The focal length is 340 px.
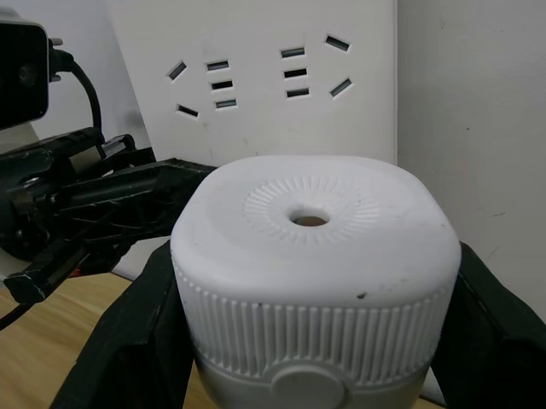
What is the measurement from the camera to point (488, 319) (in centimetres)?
6.1

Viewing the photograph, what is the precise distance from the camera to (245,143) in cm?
12.1

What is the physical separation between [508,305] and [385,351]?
0.085ft

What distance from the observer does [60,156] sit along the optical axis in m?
0.124

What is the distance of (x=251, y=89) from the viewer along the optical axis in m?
0.114

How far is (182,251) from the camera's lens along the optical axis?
0.063m

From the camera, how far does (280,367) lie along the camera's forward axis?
60 millimetres

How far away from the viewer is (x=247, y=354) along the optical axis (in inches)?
2.37

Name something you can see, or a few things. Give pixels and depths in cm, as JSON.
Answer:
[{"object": "mosquito repellent heater", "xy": [310, 256], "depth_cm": 5.9}]

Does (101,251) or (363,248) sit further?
(101,251)

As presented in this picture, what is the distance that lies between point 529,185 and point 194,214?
18.3 centimetres

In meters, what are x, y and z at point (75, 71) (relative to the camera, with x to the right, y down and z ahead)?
(-0.104, -0.069, 0.173)

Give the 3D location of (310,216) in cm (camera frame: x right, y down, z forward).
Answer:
(0.9, 0.3, 7.7)

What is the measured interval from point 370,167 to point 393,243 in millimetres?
29

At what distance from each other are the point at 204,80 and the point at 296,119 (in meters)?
0.034

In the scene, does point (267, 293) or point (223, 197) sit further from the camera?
point (223, 197)

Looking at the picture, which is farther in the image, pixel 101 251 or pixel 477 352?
pixel 101 251

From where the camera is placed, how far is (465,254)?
7.5 centimetres
